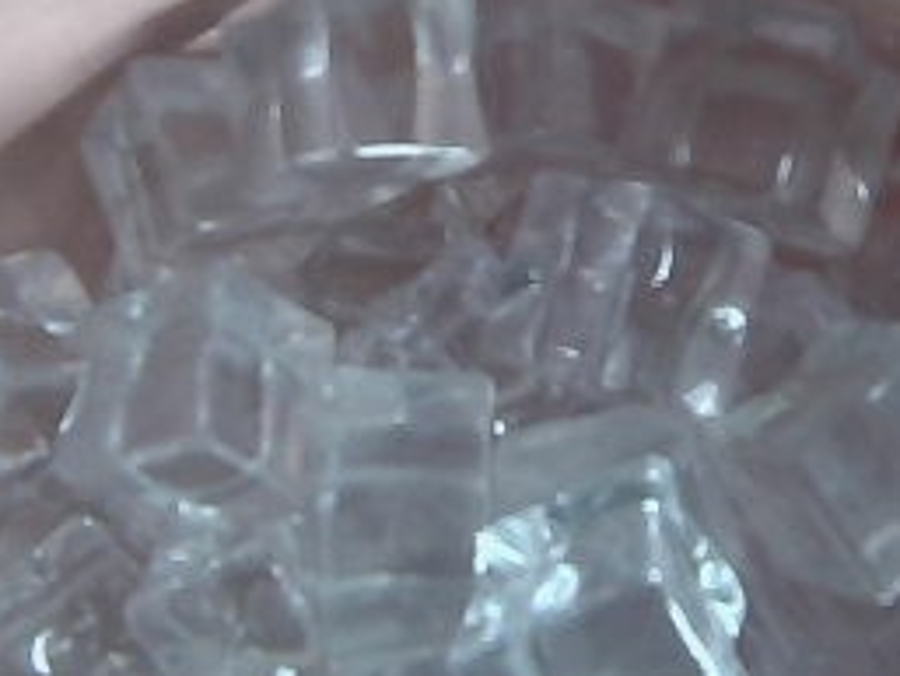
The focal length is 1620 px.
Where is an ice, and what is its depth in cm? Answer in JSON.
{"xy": [768, 106], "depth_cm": 17.1}
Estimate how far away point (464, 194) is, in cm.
18.2
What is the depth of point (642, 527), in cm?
15.6
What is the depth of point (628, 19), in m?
0.173
